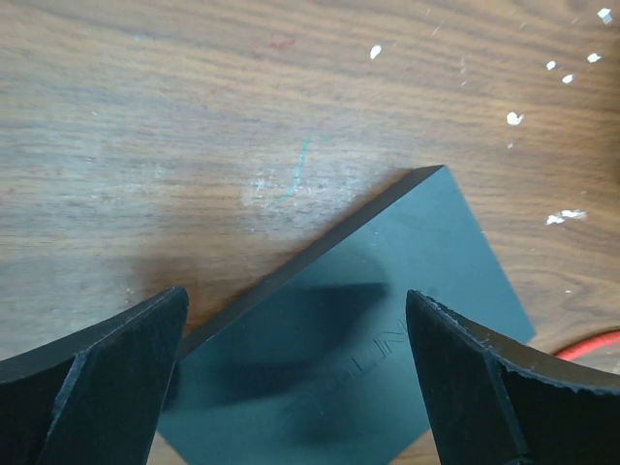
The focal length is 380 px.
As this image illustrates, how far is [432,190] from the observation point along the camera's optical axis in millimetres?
162

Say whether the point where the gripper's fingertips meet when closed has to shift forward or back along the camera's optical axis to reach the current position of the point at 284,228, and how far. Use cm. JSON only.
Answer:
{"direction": "forward", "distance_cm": 2.5}

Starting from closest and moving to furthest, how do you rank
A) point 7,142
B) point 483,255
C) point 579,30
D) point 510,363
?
point 510,363, point 7,142, point 483,255, point 579,30

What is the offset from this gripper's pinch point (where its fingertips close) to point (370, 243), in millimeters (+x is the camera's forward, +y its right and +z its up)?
(9, 31, 21)

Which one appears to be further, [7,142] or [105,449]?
[7,142]

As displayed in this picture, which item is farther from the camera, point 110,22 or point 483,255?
point 483,255

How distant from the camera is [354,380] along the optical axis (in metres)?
0.162

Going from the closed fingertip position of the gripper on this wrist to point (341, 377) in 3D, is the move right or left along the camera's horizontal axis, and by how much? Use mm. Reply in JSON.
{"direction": "right", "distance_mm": 19}

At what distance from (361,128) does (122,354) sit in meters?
0.135

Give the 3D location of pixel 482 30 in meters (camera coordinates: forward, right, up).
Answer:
(0.189, 0.084, 0.104)

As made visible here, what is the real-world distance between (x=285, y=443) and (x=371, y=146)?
0.137 meters

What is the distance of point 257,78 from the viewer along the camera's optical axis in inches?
6.45

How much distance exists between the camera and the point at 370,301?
0.160 m

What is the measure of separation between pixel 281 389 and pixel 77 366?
0.293 feet

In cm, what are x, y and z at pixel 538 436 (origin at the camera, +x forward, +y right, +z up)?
(6.3, 3.8, -3.4)

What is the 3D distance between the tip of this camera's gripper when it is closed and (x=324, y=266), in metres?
0.017

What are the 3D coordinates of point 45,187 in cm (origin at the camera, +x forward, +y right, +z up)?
(14.7, -10.7, 1.9)

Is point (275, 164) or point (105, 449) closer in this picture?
point (105, 449)

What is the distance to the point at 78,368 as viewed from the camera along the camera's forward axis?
3.16 inches

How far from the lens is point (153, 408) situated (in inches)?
4.67

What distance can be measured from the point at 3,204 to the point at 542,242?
10.14 inches

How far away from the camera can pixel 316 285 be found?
6.03 inches

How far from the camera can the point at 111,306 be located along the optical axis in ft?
0.516

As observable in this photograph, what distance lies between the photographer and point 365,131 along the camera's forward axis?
0.179 m

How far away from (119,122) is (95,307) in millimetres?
77

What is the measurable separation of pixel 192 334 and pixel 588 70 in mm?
250

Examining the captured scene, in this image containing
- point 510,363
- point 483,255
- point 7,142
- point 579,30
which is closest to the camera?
point 510,363
